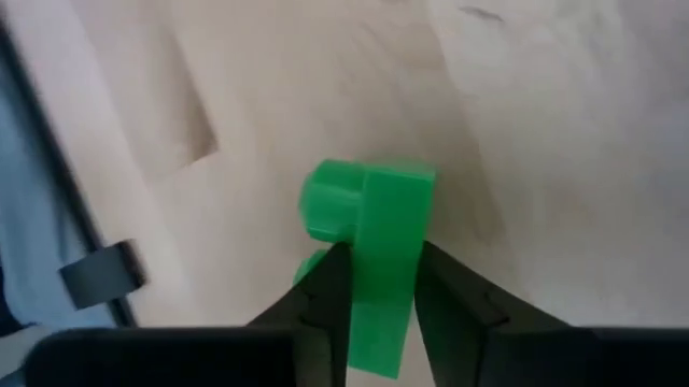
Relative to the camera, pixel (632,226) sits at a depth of 10.1cm.
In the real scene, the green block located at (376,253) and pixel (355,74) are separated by 6.2cm, point to point.
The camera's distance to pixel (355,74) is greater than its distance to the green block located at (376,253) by 2.5cm.
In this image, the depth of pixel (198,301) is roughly 16.4cm.
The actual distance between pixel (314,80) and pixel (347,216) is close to 5.4cm.
